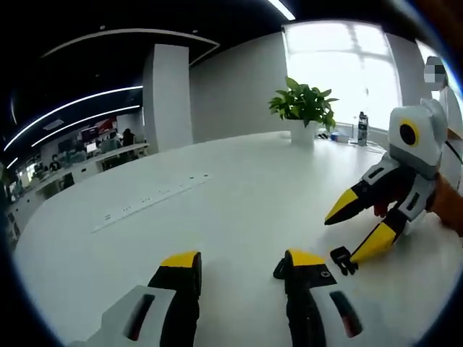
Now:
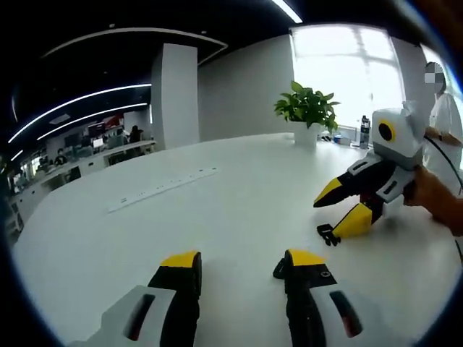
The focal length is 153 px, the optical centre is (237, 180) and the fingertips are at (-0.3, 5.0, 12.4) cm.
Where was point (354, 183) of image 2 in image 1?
[370, 195]
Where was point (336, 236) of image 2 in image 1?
[353, 262]
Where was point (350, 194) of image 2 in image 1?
[365, 207]
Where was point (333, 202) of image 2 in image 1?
[346, 218]
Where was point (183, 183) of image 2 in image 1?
[179, 191]
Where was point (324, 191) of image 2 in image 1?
[337, 205]
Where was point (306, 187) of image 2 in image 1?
[303, 187]
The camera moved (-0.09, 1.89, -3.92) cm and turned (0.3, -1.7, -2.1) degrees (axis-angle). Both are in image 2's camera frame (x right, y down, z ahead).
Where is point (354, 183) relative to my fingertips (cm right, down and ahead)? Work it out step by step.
In image 1: (370, 195)
Lens distortion: too large to triangulate
Depth by eye ~ 16.4 cm
Right of the camera ~ 15.9 cm
Down from the camera ~ 0.4 cm
Offset = (right, down, depth) - fingertips = (15.9, 0.4, 16.4) - (-0.3, 5.0, 12.4) = (16.2, -4.6, 4.0) cm
Between the fingers? no
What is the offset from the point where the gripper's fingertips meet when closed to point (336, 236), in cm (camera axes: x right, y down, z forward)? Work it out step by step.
In image 1: (353, 262)
Lens distortion: too large to triangulate
Depth by eye ~ 13.3 cm
Right of the camera ~ 10.7 cm
Down from the camera ~ 6.0 cm
Offset = (right, down, depth) - fingertips = (10.7, 6.0, 13.3) - (-0.3, 5.0, 12.4) = (11.0, 1.0, 0.9) cm
Between the fingers? no
